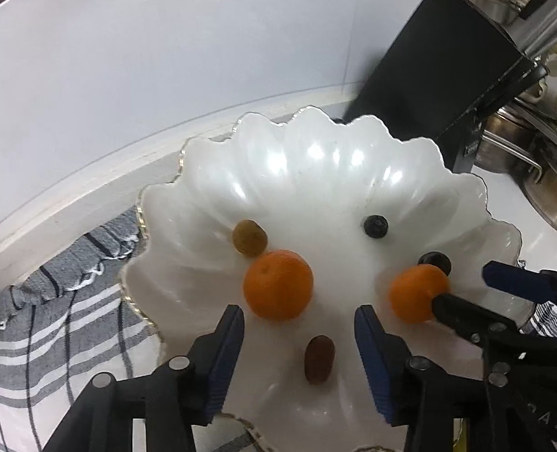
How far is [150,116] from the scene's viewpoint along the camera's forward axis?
8.88 inches

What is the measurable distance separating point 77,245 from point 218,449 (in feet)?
0.710

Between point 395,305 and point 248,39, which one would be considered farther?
point 248,39

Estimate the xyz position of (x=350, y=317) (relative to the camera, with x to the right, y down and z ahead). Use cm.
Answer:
(5.1, 6.6, 18.6)

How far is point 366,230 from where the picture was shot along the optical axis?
22.9cm

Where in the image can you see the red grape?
(319, 359)

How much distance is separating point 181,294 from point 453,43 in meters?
0.298

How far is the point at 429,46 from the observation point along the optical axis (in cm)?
19.0

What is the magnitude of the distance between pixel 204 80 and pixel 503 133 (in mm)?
391

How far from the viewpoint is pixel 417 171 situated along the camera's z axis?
0.239m

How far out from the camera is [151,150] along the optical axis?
0.791 feet

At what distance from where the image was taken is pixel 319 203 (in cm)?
25.2

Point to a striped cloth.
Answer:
[47, 308]

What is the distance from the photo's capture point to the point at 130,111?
0.685 feet

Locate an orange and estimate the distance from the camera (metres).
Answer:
(277, 285), 0.161 metres

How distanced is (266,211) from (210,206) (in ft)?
0.167

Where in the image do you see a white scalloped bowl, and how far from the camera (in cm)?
(328,170), 26.0 cm

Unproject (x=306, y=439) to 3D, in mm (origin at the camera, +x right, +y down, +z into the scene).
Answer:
(11, 93, 93)

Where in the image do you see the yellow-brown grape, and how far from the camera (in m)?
[250, 238], 0.204 m

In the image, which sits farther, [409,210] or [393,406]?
[409,210]

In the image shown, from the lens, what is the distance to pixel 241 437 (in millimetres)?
135

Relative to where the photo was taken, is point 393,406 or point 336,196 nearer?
point 393,406
